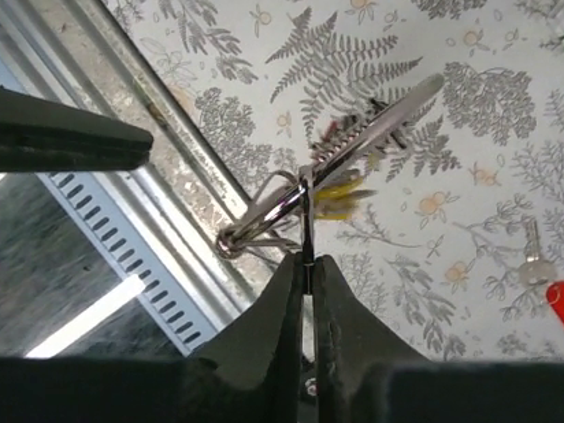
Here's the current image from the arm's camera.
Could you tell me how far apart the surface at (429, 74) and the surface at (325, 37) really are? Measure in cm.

7.8 centimeters

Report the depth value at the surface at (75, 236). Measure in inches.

17.9 inches

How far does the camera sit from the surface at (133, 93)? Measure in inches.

16.2 inches

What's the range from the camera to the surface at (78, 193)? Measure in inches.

17.5 inches

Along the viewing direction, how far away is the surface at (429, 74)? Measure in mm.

366 millimeters

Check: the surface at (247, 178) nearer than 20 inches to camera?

yes

